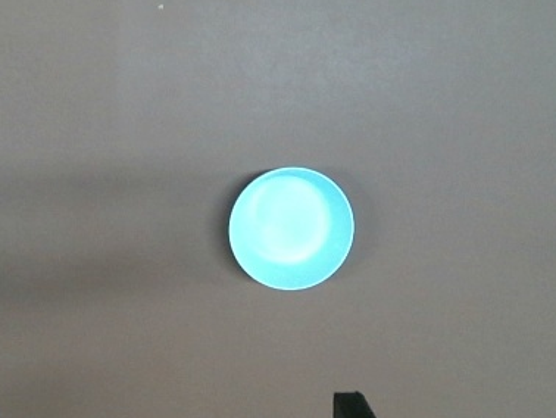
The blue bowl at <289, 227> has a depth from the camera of 58 cm.
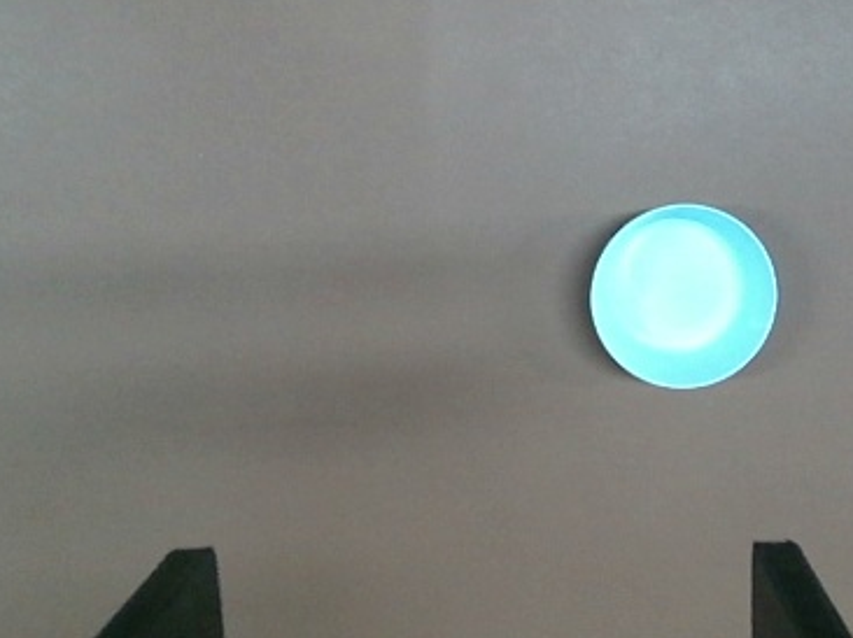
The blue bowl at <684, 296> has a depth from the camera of 61 cm.
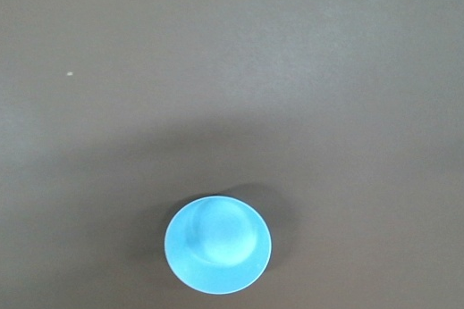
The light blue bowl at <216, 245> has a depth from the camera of 43 cm.
